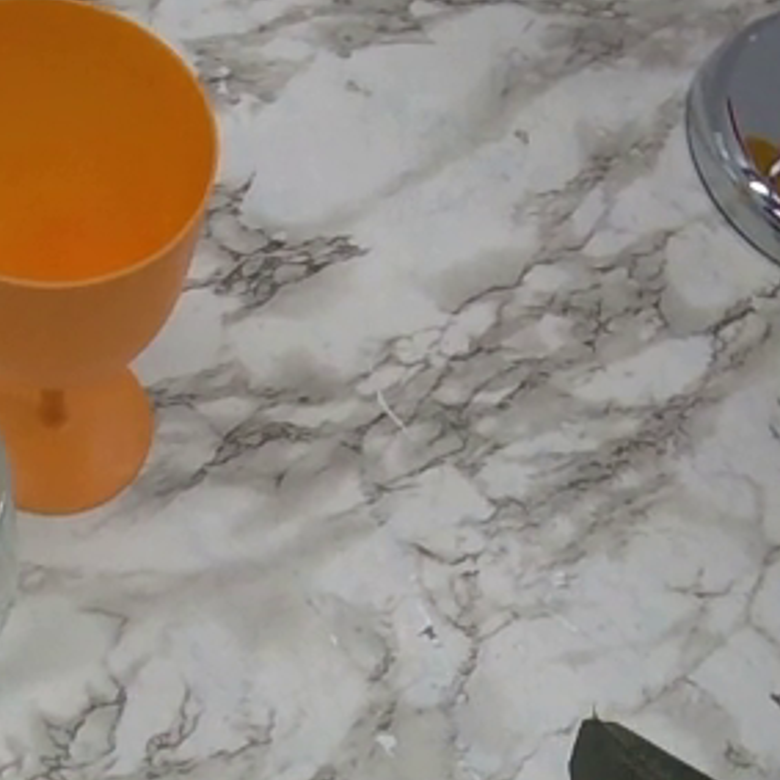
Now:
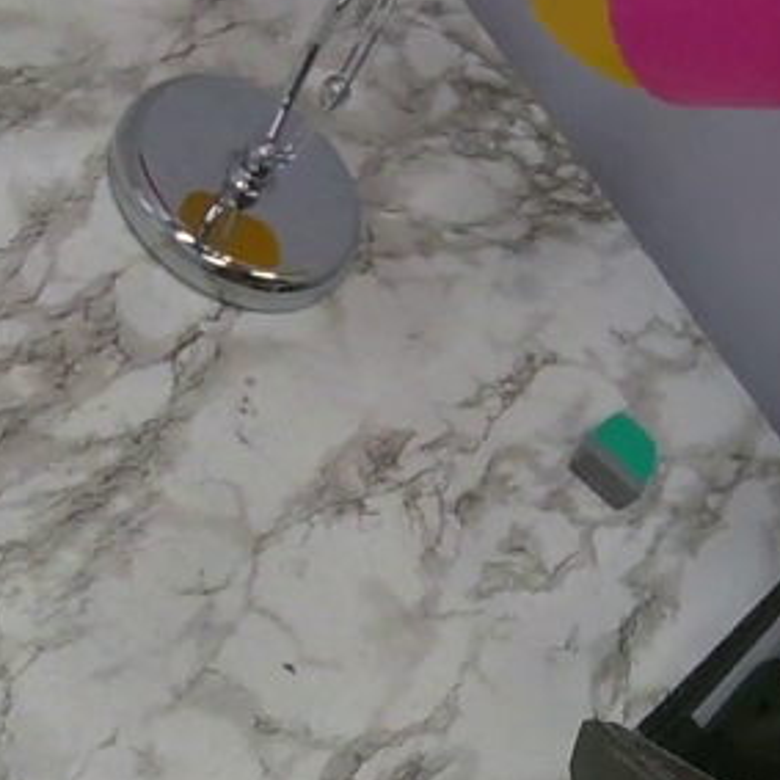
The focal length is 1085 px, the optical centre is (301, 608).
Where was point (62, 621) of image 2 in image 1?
[542, 592]
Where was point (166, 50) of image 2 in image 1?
out of view
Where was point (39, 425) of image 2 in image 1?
[560, 381]
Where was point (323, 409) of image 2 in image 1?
out of view
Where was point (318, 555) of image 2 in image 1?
out of view
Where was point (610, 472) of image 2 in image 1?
out of view
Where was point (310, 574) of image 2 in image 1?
out of view
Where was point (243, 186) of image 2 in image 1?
out of view
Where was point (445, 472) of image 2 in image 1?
out of view
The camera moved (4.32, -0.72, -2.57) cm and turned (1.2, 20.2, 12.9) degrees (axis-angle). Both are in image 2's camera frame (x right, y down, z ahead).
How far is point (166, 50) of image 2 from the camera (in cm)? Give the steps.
Match in image 1: out of view, so can't triangulate
Estimated depth: about 62.7 cm
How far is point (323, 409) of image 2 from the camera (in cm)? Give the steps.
Match in image 1: out of view, so can't triangulate
Estimated depth: about 58.4 cm
